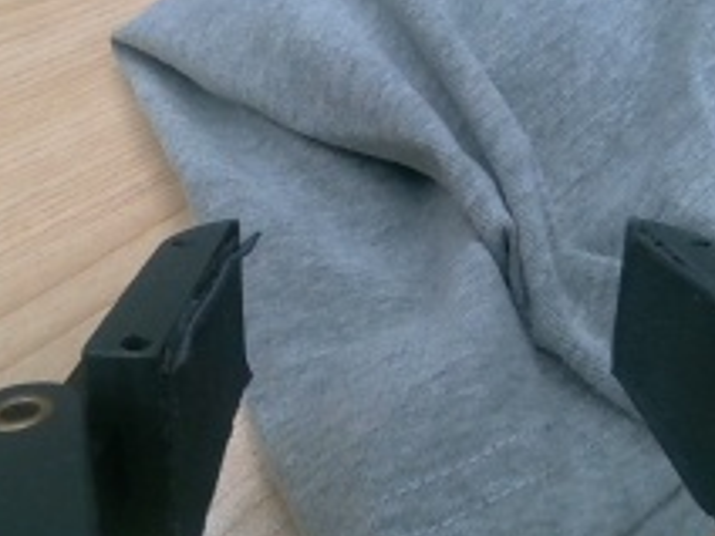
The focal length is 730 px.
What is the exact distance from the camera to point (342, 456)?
11.3 cm

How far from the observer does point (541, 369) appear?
0.118 meters

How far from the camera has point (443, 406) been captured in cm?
11.1

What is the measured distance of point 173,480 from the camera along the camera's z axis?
2.76 inches

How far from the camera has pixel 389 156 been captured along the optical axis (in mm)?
137

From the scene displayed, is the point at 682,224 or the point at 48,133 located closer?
the point at 682,224

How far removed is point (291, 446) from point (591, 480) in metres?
0.047

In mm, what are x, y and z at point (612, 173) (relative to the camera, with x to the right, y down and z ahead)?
(45, -17, 129)

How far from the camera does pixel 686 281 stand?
79 mm

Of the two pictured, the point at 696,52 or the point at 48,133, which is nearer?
the point at 696,52

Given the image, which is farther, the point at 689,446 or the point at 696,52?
the point at 696,52

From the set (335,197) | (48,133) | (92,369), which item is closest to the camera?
(92,369)

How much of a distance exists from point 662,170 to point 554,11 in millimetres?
38

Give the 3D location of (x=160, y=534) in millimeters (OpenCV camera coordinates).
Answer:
(-19, 26, 71)

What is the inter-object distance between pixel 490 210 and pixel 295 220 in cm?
3.8

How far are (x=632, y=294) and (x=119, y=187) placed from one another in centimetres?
11.1

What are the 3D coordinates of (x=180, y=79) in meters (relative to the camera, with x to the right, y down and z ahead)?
(-0.039, -0.042, 0.158)

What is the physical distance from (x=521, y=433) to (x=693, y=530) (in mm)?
32

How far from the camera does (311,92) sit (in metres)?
0.140

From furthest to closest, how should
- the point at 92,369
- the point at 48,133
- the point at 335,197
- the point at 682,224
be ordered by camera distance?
the point at 48,133 → the point at 335,197 → the point at 682,224 → the point at 92,369

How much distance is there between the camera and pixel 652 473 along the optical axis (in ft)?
0.373

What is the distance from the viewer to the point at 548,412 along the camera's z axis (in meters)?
0.113
